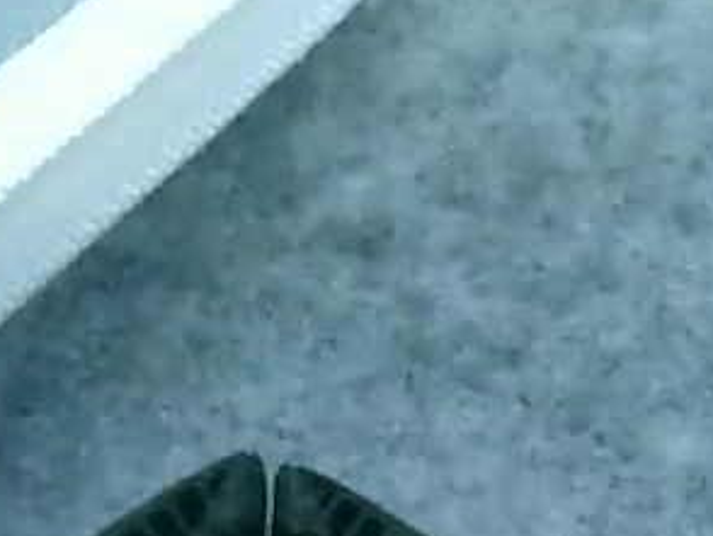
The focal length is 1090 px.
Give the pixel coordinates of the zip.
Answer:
(151, 127)

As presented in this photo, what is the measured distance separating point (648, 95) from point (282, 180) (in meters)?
0.049

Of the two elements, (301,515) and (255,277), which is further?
(255,277)

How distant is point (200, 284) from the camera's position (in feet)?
0.448

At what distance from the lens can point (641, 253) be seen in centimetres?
14.1

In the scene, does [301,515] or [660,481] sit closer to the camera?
[301,515]

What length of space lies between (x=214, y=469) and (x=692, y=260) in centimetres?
6.7

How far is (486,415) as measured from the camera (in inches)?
5.43

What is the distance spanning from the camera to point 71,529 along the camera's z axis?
132 mm

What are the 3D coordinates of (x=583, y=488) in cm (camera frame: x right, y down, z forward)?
(2.9, 2.8, 13.8)

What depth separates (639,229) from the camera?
141mm

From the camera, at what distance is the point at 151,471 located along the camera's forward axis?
134mm

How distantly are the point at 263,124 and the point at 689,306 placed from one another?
0.195 feet

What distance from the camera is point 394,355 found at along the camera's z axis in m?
0.138

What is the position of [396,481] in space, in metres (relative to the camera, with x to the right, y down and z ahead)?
(0.005, 0.027, 0.136)

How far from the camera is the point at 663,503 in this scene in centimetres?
13.8
